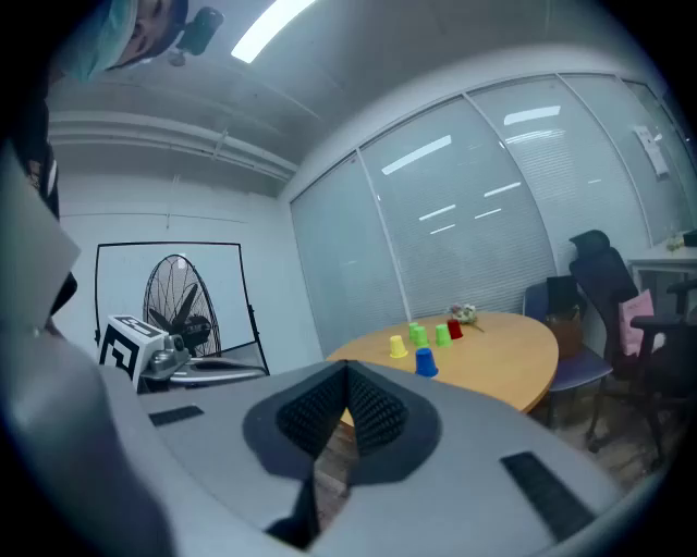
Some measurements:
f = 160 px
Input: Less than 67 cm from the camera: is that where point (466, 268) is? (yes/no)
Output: no
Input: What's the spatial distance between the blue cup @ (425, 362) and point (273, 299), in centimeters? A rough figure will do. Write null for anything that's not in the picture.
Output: 166
